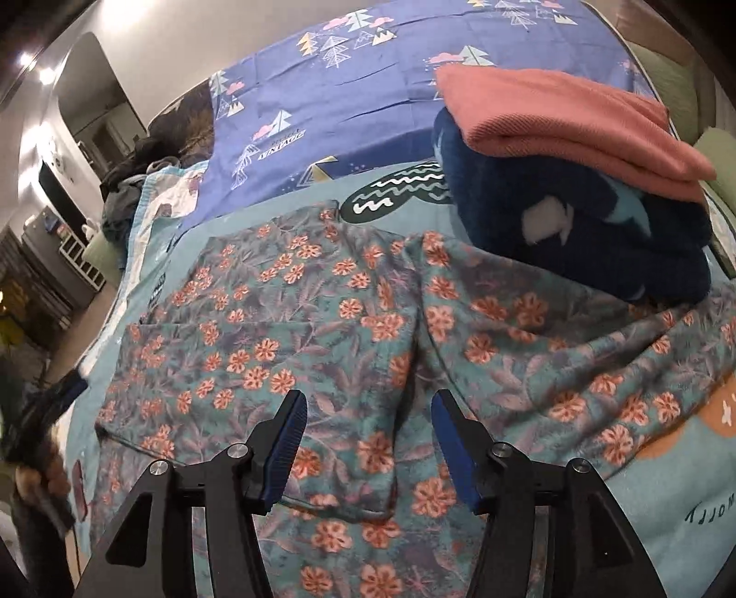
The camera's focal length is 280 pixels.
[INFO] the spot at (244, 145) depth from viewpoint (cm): 72.3
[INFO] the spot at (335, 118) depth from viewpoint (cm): 54.9
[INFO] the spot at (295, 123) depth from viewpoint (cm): 63.1
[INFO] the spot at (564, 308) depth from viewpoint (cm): 12.5
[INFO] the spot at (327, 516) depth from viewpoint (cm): 11.2
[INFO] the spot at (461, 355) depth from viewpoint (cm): 13.4
